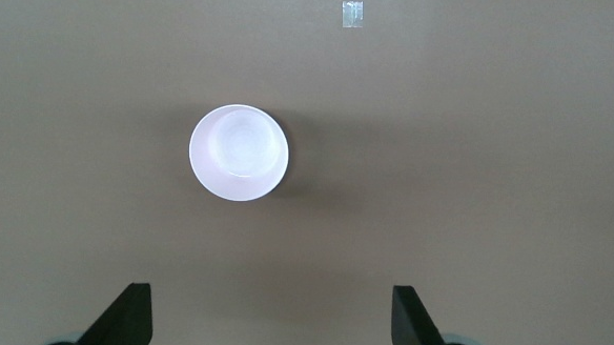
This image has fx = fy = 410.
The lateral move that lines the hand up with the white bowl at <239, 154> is 70 mm left.
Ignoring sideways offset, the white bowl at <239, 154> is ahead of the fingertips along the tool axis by 375 mm.
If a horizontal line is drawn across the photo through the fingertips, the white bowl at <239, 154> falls above it.
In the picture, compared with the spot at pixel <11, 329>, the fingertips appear higher.
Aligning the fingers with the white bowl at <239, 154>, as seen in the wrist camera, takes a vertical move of 8 mm up.
